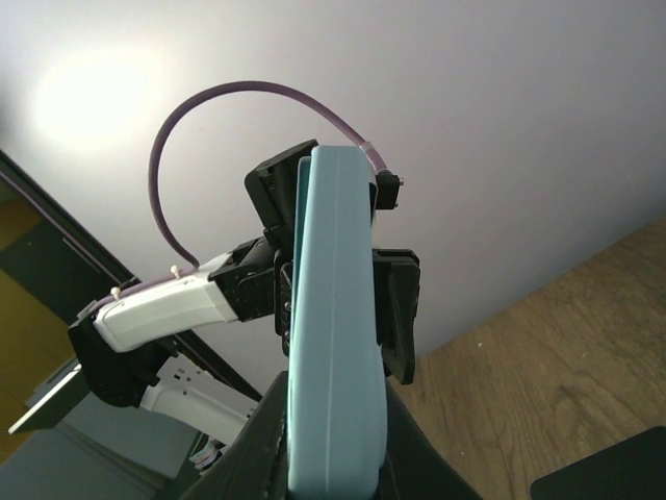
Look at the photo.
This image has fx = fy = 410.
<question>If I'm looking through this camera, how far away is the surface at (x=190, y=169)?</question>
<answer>714 mm.</answer>
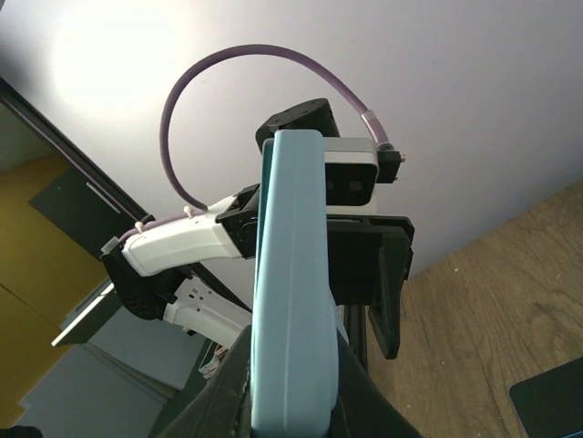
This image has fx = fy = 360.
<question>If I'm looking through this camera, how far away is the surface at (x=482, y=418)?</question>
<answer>417 mm.</answer>
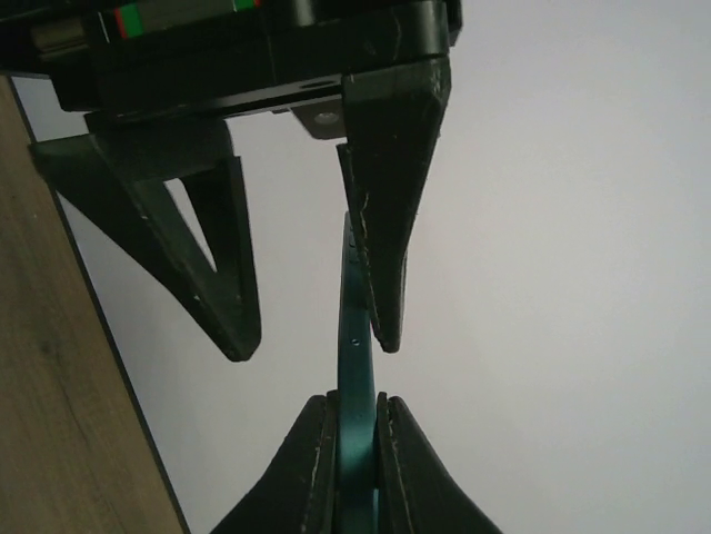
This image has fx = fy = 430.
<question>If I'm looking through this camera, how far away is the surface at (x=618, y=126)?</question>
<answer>515 mm.</answer>
